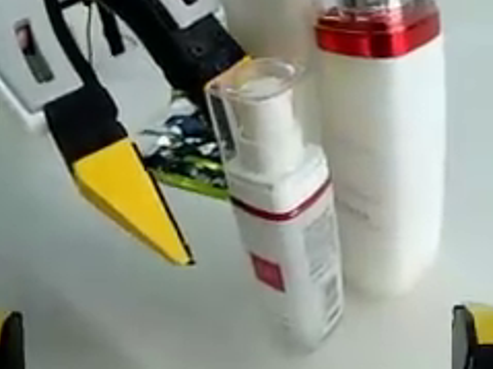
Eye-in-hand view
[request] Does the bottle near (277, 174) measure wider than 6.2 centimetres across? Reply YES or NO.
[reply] NO.
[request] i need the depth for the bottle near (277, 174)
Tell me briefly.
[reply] 13.1 centimetres.
